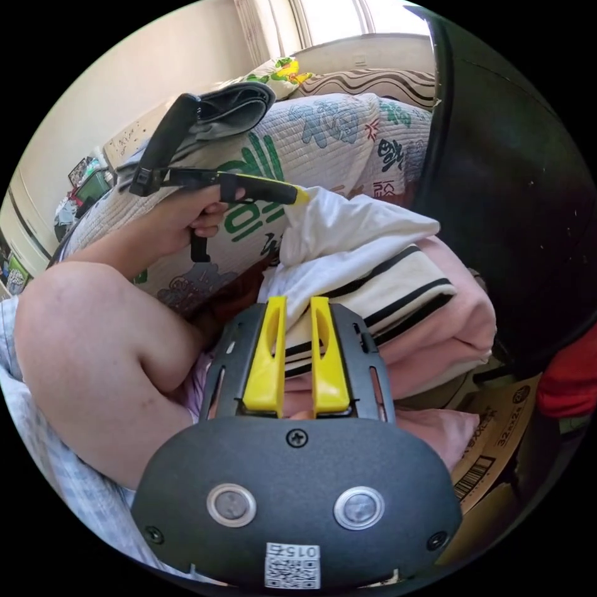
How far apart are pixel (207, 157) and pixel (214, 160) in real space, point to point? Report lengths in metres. 0.012 metres
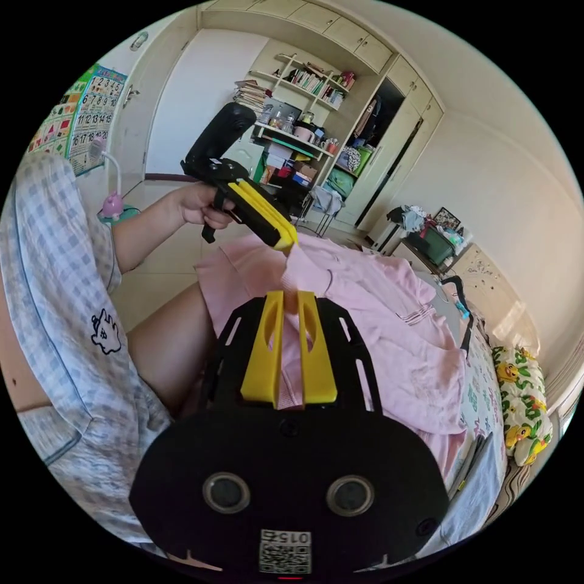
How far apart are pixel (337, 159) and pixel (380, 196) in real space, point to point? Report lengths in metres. 0.952 metres
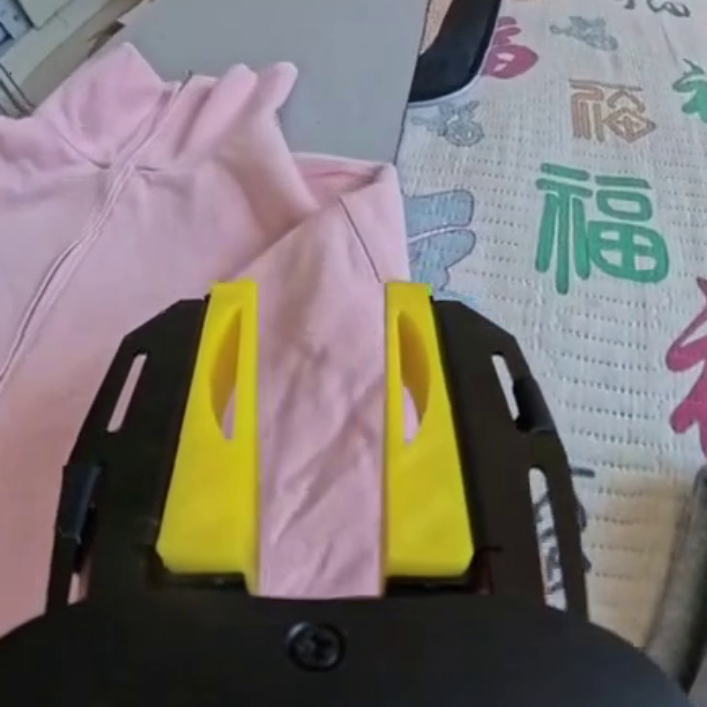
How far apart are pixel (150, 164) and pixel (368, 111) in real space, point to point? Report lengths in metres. 0.188 metres
